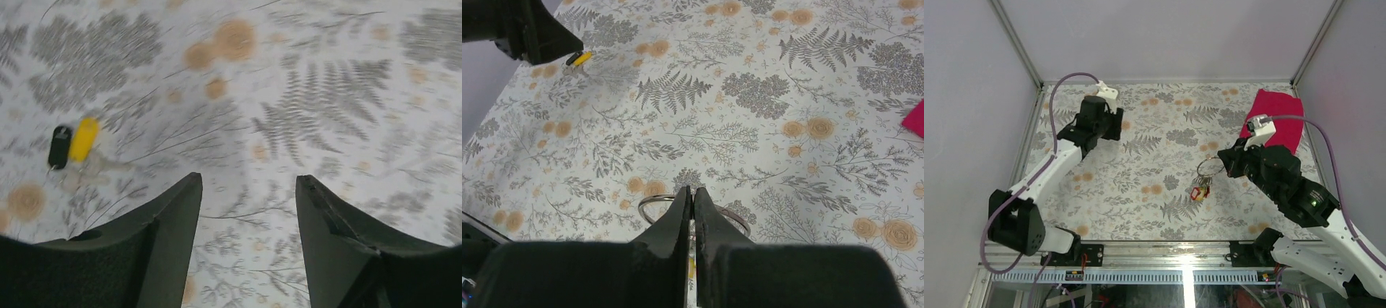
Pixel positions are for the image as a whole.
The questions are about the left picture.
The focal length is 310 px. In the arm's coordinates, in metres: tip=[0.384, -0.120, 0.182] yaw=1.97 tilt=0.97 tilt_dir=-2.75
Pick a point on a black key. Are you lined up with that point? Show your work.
Black key: pixel (59, 146)
Spot straight below the gripper: (249, 175)
Gap right in the image ~ -0.200 m
Gap up in the image ~ 0.030 m
Image right, in the arm's axes = (cos(yaw), sin(yaw)) = (cos(1.97), sin(1.97)) = (-0.389, 0.921)
Image up, in the arm's axes = (-sin(yaw), cos(yaw)) = (-0.921, -0.389)
Move = gap right * image right + gap up * image up = -0.200 * (-0.389, 0.921) + 0.030 * (-0.921, -0.389) = (0.050, -0.196) m
New position = tip + move = (0.384, -0.120) + (0.050, -0.196) = (0.434, -0.316) m
Distance to move = sqrt(0.050**2 + (-0.196)**2) = 0.202 m
Lined up (within 0.02 m)? 0.202 >= 0.02, so no
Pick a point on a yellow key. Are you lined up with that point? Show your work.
Yellow key: pixel (83, 138)
Spot straight below the gripper: (249, 175)
Gap right in the image ~ -0.175 m
Gap up in the image ~ 0.038 m
Image right, in the arm's axes = (cos(yaw), sin(yaw)) = (cos(1.97), sin(1.97)) = (-0.389, 0.921)
Image up, in the arm's axes = (-sin(yaw), cos(yaw)) = (-0.921, -0.389)
Move = gap right * image right + gap up * image up = -0.175 * (-0.389, 0.921) + 0.038 * (-0.921, -0.389) = (0.033, -0.176) m
New position = tip + move = (0.384, -0.120) + (0.033, -0.176) = (0.417, -0.296) m
Distance to move = sqrt(0.033**2 + (-0.176)**2) = 0.179 m
Lined up (within 0.02 m)? 0.179 >= 0.02, so no
